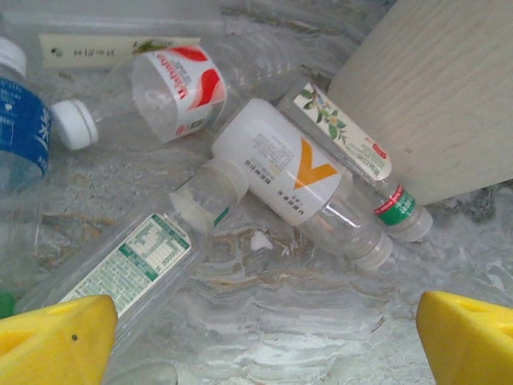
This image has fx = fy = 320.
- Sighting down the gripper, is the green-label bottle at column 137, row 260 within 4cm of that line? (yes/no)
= no
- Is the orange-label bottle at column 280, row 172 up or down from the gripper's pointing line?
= down
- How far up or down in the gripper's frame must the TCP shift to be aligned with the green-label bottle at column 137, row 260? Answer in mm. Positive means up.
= -38
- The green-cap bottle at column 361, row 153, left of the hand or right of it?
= right
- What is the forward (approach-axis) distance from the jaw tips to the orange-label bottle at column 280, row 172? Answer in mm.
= 163
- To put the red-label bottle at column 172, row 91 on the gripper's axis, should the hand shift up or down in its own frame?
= up
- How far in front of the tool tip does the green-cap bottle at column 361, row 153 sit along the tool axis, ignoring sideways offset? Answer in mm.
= 218
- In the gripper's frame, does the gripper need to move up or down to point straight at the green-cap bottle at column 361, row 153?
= down
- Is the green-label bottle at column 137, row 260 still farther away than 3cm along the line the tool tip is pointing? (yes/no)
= yes
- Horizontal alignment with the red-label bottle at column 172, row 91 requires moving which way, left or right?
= left
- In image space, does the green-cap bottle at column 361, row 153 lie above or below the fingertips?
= above
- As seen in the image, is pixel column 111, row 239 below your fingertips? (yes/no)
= no
